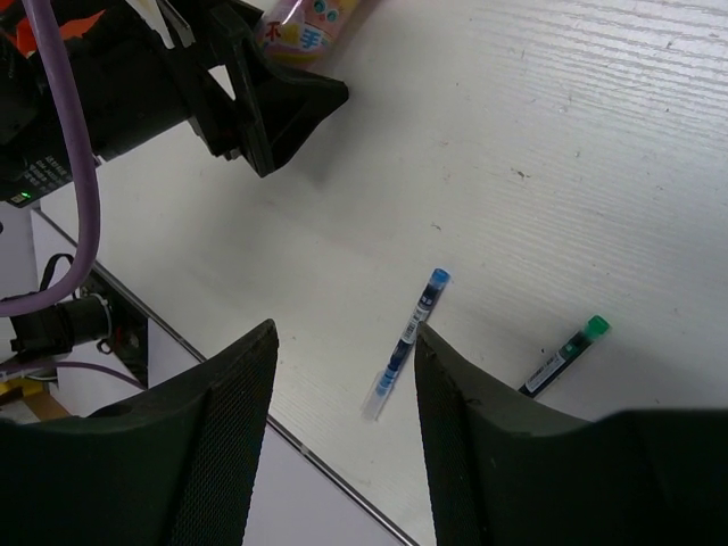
Prompt: For my depth test, please say which of point 271,203 and point 106,124 is the farther object.
a: point 271,203
b: point 106,124
Response: a

Prompt: What is the depth value of point 666,163?
a: 51 mm
b: 103 mm
c: 205 mm
Response: c

Prompt: Okay, point 228,407 versus point 94,118: which one's closer to the camera?
a: point 94,118
b: point 228,407
Response: b

Prompt: How long would a straight line from point 375,245 to point 271,203 be?
a: 114 mm
b: 533 mm
c: 1152 mm
d: 246 mm
Response: a

Prompt: what depth is point 375,245 at
a: 211 mm
b: 321 mm
c: 489 mm
Response: b

Prompt: In this picture, how far from the camera is point 414,69?
a: 2120 mm
b: 1072 mm
c: 274 mm
d: 542 mm
Response: c

Prompt: Please estimate how far point 106,124 lies from point 666,163.
a: 276 mm
b: 433 mm
c: 679 mm
d: 1066 mm
Response: a

